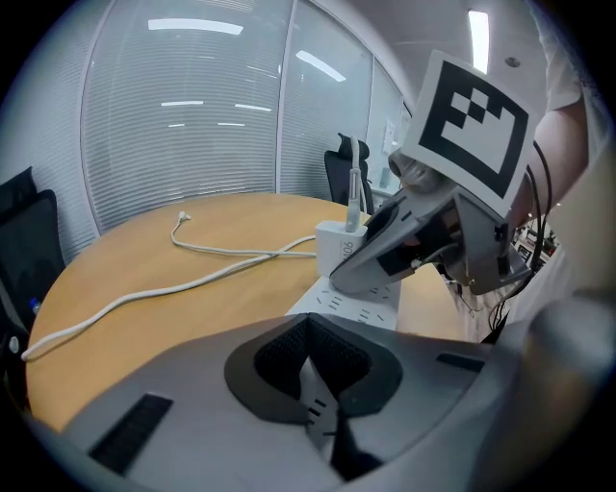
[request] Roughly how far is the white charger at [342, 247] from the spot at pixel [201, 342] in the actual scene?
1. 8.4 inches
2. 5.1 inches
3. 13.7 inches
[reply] 2. 5.1 inches
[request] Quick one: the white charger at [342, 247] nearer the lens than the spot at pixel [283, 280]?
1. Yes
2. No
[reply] 1. Yes
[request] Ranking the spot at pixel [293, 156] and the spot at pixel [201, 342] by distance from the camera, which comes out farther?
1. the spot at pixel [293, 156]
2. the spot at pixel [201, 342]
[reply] 1. the spot at pixel [293, 156]
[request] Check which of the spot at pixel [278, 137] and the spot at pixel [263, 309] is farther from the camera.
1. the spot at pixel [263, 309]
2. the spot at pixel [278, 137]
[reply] 2. the spot at pixel [278, 137]
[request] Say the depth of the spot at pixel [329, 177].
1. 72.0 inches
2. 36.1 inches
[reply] 2. 36.1 inches
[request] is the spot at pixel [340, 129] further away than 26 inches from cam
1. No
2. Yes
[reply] 2. Yes
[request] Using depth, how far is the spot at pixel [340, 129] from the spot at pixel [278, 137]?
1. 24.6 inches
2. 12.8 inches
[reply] 1. 24.6 inches
